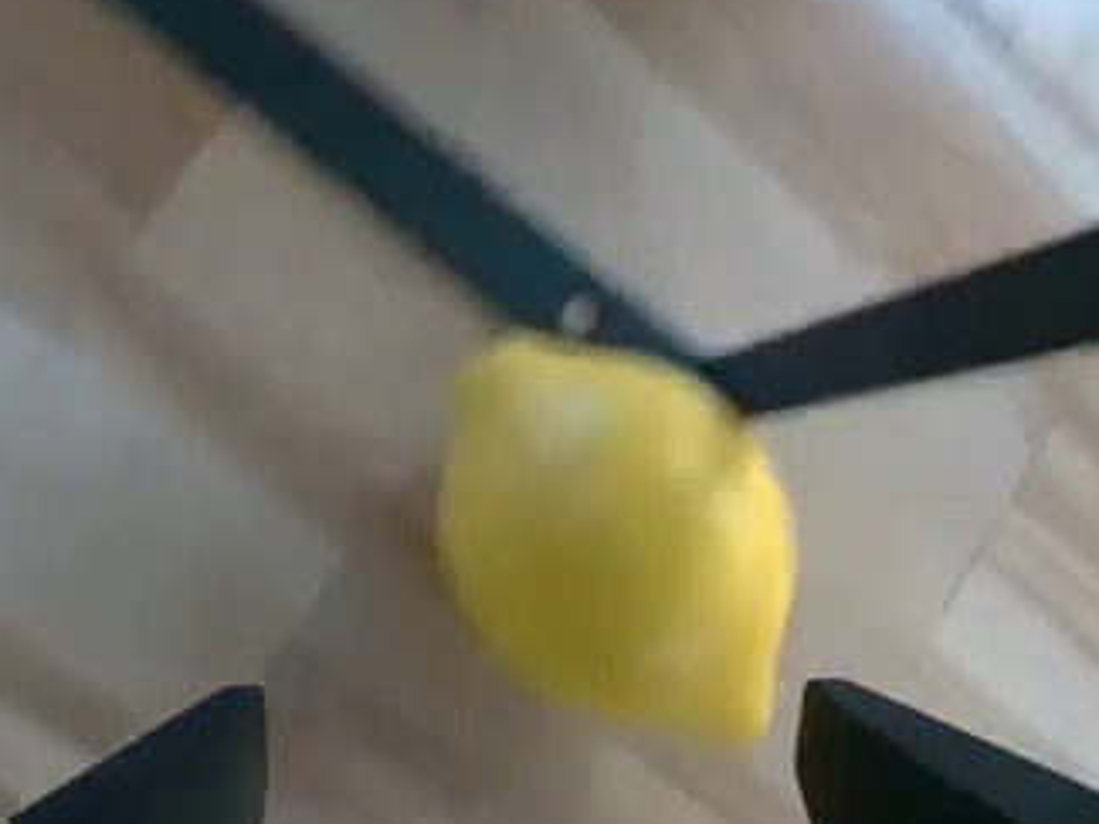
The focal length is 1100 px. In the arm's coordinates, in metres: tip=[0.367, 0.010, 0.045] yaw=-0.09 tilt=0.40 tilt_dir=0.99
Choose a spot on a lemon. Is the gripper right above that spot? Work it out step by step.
Lemon: at (615, 534)
Going straight down, the gripper lands at: (448, 655)
Error right in the picture ≈ 0.012 m
Error up in the picture ≈ 0.018 m
Picture right, in the arm's axes = (cos(yaw), sin(yaw)) = (cos(-0.09), sin(-0.09)) = (0.996, -0.090)
Picture up, in the arm's axes = (-sin(yaw), cos(yaw)) = (0.090, 0.996)
Move = error right × picture right + error up × picture up = 0.012 × (0.996, -0.090) + 0.018 × (0.090, 0.996) = (0.014, 0.017) m
New position = tip + move = (0.367, 0.010) + (0.014, 0.017) = (0.381, 0.027) m
Length of the move = √(0.014² + 0.017²) = 0.022 m
Lined up (within 0.02 m)? 0.022 ≥ 0.02, so no
